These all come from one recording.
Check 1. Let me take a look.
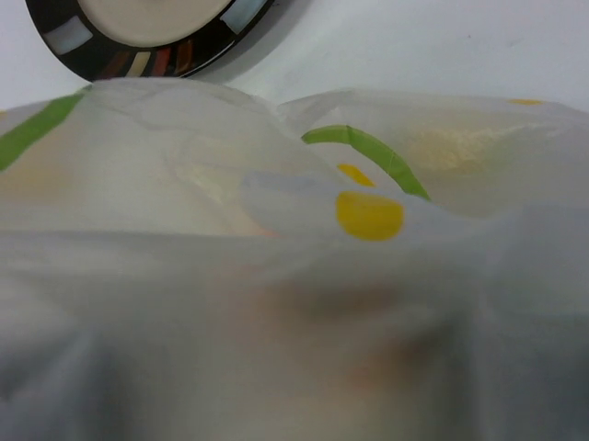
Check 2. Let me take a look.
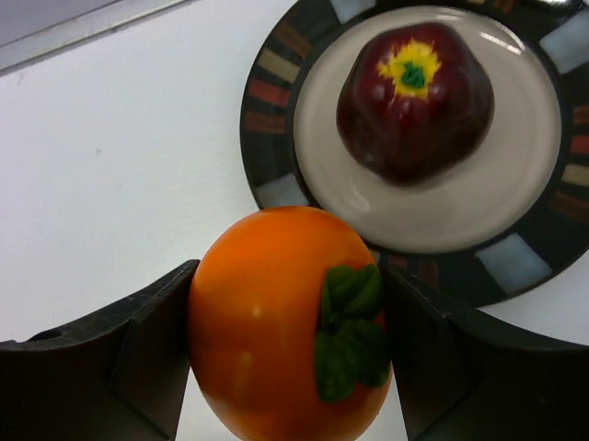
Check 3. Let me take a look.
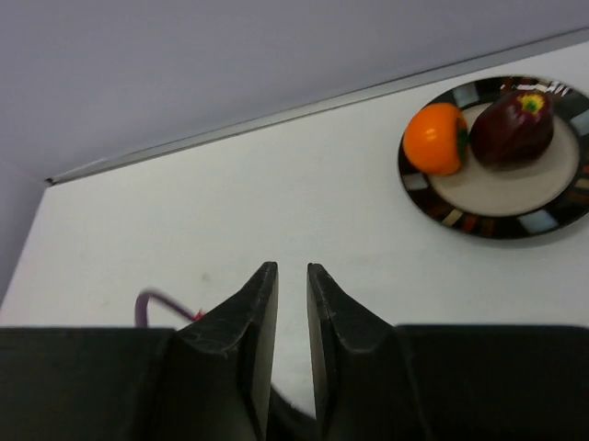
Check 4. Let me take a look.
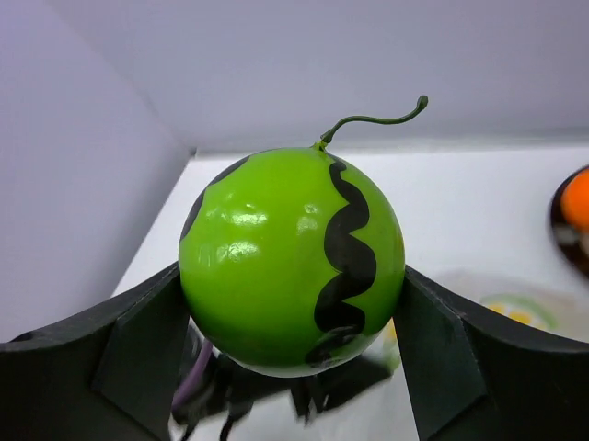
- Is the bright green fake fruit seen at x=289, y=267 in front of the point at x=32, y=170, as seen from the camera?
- yes
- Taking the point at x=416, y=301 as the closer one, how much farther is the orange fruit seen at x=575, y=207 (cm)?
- 30.9 centimetres
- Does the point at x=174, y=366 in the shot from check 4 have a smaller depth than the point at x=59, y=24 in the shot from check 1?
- yes
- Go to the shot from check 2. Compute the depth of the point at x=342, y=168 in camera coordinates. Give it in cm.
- 23.0 centimetres
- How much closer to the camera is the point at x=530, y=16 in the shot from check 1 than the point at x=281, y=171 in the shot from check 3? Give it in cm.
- 37.9 centimetres
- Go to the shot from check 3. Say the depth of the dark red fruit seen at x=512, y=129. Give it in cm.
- 35.5 centimetres
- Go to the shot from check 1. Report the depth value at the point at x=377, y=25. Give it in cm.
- 20.4 centimetres
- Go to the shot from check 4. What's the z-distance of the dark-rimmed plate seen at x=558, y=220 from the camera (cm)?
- 47.1 centimetres
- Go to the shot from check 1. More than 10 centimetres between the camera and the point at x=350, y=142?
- yes
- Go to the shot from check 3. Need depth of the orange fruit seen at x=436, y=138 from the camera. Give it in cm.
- 38.8 centimetres
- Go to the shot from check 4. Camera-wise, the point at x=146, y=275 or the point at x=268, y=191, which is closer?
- the point at x=268, y=191
